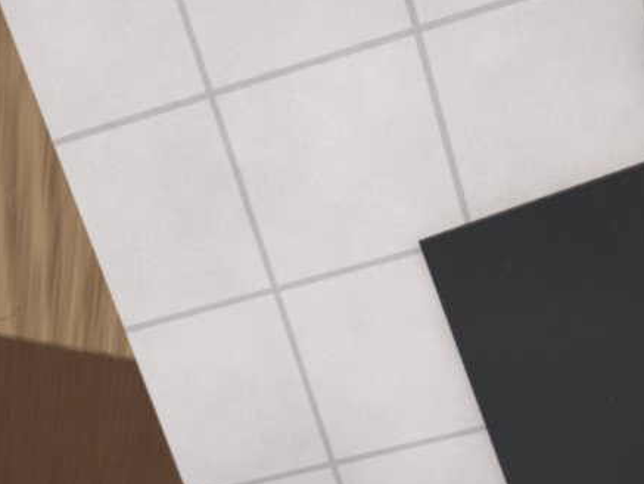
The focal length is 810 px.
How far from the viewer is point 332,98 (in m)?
0.184

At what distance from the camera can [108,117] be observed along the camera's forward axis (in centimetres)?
18.8

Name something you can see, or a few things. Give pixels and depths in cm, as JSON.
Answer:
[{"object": "tile", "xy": [632, 328], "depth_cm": 18.9}]

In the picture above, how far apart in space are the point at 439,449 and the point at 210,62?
0.109m

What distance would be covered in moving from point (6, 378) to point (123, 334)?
1.140 metres

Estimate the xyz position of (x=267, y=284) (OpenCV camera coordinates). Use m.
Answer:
(-0.013, 0.010, 0.196)

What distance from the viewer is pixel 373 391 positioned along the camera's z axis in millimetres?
201

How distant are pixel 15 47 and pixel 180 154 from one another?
45 mm

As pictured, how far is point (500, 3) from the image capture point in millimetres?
176

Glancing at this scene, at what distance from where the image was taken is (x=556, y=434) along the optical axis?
197 mm

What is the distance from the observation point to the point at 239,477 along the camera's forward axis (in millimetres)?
209

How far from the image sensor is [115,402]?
123.9 cm

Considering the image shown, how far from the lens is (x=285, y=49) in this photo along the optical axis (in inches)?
7.15

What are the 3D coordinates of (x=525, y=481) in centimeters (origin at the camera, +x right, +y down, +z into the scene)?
(5.0, 5.9, 20.1)
